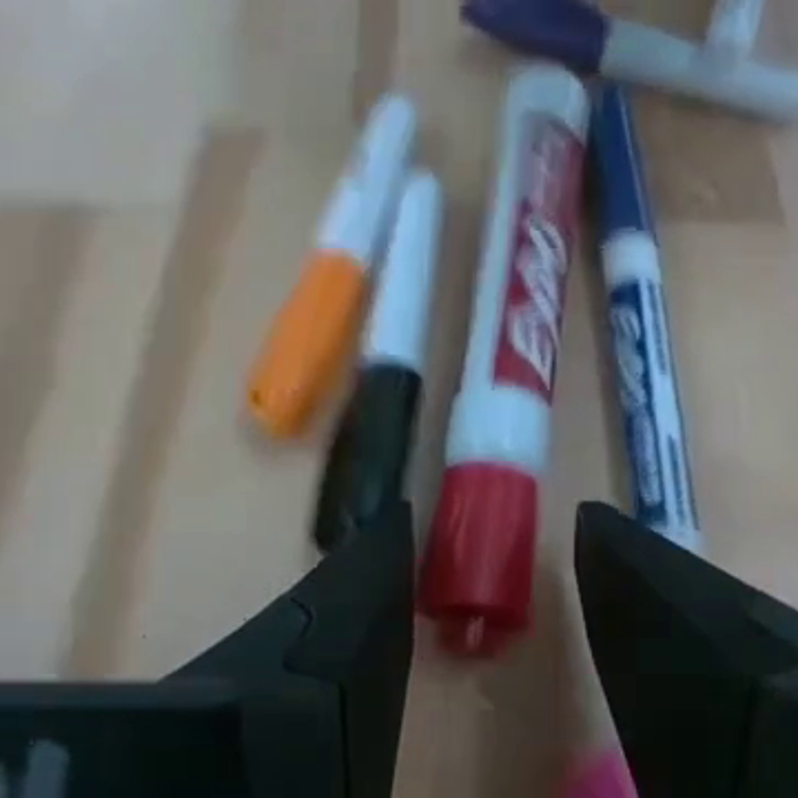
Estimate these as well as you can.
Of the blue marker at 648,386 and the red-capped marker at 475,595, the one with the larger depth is the blue marker.
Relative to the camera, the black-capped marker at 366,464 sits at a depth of 12 cm.
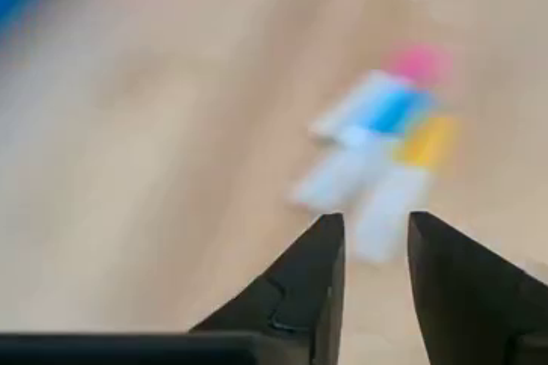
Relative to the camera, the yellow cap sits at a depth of 24 cm.
